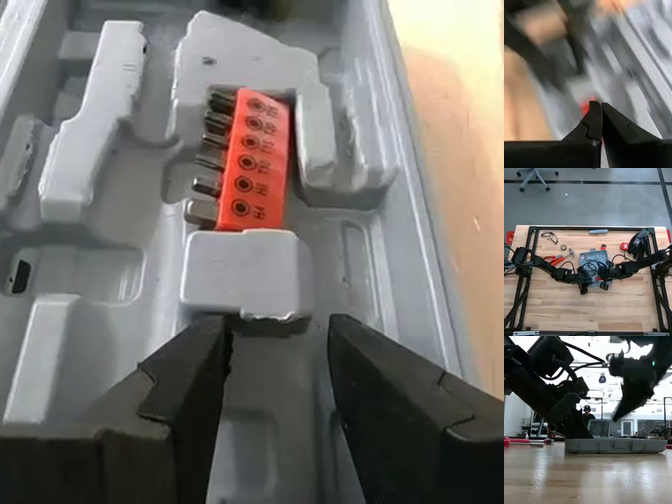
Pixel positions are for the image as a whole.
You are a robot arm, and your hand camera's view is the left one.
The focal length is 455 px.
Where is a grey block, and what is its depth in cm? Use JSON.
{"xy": [243, 273], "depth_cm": 11.4}
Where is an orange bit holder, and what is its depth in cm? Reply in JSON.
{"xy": [249, 139], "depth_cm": 13.1}
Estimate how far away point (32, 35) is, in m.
0.147
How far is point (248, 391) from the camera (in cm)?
11.0
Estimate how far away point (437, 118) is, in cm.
15.4
